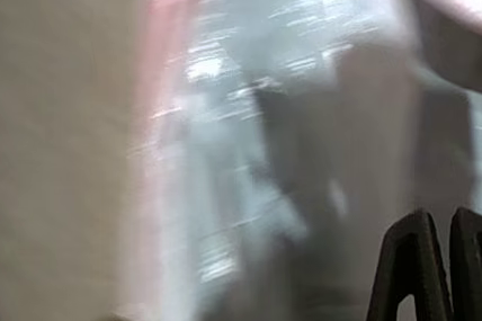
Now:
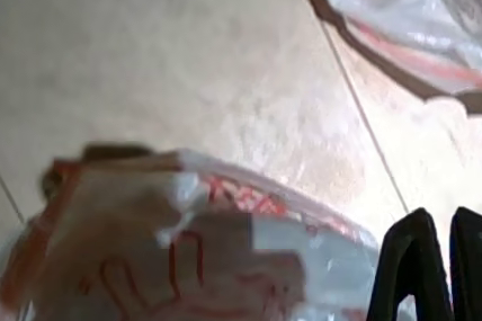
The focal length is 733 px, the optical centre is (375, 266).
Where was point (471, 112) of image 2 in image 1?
out of view
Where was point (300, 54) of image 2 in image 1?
out of view
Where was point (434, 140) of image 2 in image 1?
out of view
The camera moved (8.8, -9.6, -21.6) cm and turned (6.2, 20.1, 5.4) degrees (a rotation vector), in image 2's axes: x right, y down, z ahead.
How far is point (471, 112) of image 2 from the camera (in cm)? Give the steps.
Same point in image 1: out of view, so can't triangulate
Depth by eye ≈ 68.7 cm
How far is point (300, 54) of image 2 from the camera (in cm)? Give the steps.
Same point in image 1: out of view, so can't triangulate
Depth by eye ≈ 65.8 cm
